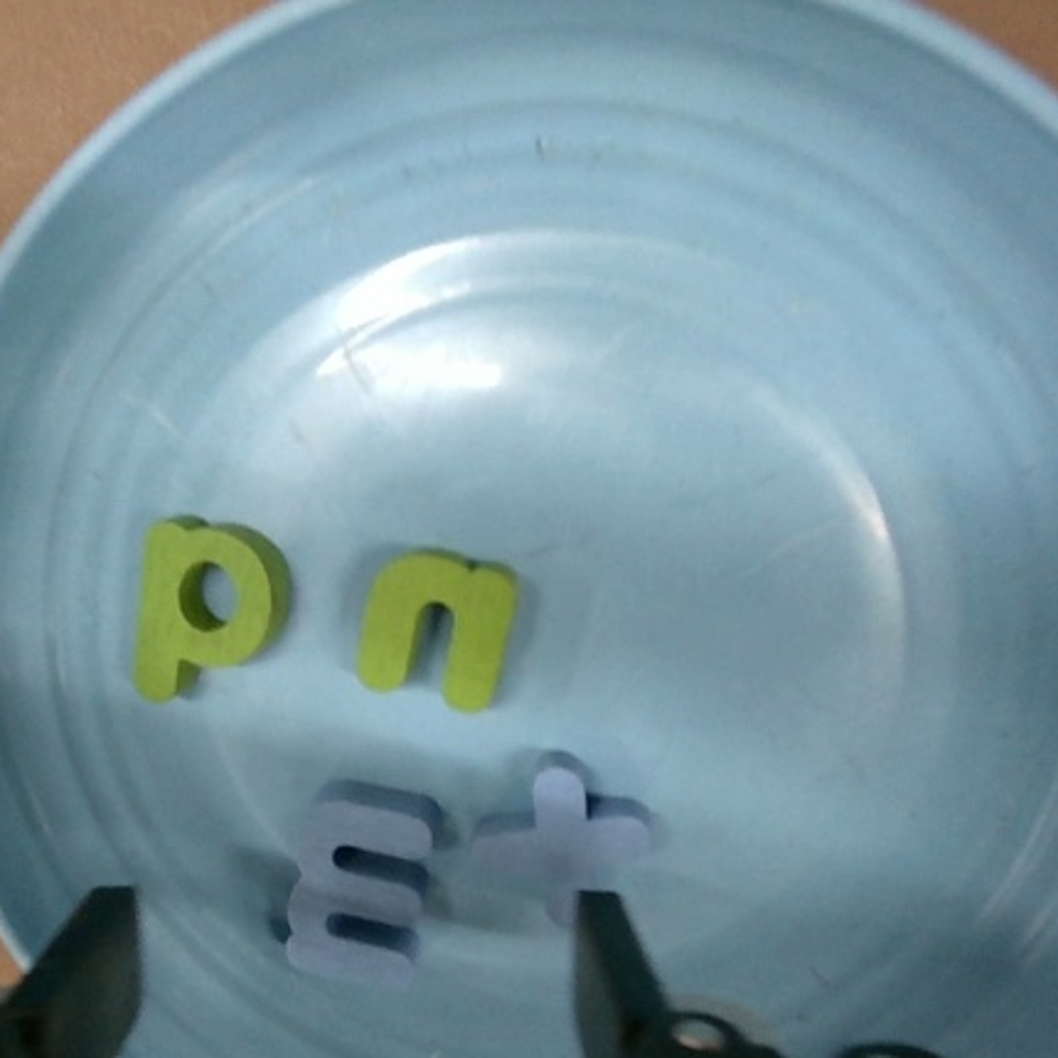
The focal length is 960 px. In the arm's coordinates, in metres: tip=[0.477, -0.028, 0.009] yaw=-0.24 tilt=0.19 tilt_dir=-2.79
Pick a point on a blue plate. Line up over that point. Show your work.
Blue plate: at (759, 326)
Where the gripper would land: (362, 939)
Error right in the image ≈ 0.063 m
Error up in the image ≈ 0.105 m
Image right, in the arm's axes = (cos(yaw), sin(yaw)) = (cos(-0.24), sin(-0.24)) = (0.971, -0.238)
Image up, in the arm's axes = (-sin(yaw), cos(yaw)) = (0.238, 0.971)
Move = error right × image right + error up × image up = 0.063 × (0.971, -0.238) + 0.105 × (0.238, 0.971) = (0.086, 0.087) m
Goal = tip + move = (0.477, -0.028) + (0.086, 0.087) = (0.563, 0.059) m
Length of the move = √(0.086² + 0.087²) = 0.122 m
Lined up before moving (within 0.02 m)? 0.122 ≥ 0.02, so no
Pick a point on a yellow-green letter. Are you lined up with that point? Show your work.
Yellow-green letter: at (185, 638)
Where the gripper would land: (362, 939)
Error right in the image ≈ -0.028 m
Error up in the image ≈ 0.056 m
Image right, in the arm's axes = (cos(yaw), sin(yaw)) = (cos(-0.24), sin(-0.24)) = (0.971, -0.238)
Image up, in the arm's axes = (-sin(yaw), cos(yaw)) = (0.238, 0.971)
Move = error right × image right + error up × image up = -0.028 × (0.971, -0.238) + 0.056 × (0.238, 0.971) = (-0.014, 0.061) m
Goal = tip + move = (0.477, -0.028) + (-0.014, 0.061) = (0.463, 0.033) m
Length of the move = √((-0.014)² + 0.061²) = 0.063 m
Lined up (within 0.02 m)? 0.063 ≥ 0.02, so no
